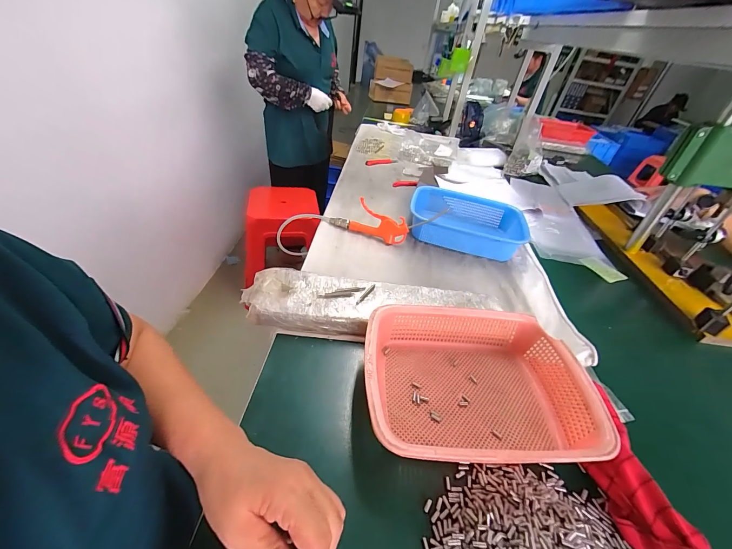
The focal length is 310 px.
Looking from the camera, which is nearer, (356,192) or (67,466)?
(67,466)

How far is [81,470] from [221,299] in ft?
5.305

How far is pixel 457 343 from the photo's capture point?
20.35 inches

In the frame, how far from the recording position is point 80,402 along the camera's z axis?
0.199 metres

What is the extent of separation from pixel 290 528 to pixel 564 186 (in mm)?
1325

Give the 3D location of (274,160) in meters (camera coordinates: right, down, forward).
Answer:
(-0.425, -0.531, 1.432)

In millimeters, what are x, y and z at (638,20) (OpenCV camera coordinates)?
(396, -368, 448)

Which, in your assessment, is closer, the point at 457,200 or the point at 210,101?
the point at 457,200

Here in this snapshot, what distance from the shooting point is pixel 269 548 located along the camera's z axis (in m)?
0.224

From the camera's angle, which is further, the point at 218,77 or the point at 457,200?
the point at 218,77

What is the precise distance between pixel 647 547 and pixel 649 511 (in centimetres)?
3.4

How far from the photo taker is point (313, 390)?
0.425 meters

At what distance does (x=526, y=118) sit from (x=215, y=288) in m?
1.690

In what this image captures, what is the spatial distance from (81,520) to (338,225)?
2.131 feet

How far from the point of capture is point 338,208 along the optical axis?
0.847m

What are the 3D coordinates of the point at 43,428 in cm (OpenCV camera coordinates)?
(-18.1, 8.7, 17.4)

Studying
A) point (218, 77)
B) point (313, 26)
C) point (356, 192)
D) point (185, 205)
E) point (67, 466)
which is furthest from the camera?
point (185, 205)

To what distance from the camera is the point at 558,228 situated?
3.033ft

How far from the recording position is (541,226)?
0.922 meters

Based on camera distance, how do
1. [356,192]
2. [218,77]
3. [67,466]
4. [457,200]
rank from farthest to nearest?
1. [218,77]
2. [356,192]
3. [457,200]
4. [67,466]

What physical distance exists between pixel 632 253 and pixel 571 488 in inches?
27.35

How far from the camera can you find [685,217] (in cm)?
78.5

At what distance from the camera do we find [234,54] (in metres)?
1.241
